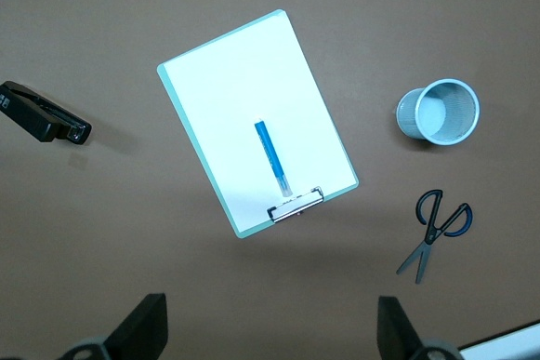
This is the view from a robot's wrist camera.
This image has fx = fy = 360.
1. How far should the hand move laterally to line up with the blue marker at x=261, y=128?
left by 4.5 cm
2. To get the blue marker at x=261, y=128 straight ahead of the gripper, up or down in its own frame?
up
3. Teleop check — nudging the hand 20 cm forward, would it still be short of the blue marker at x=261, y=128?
yes
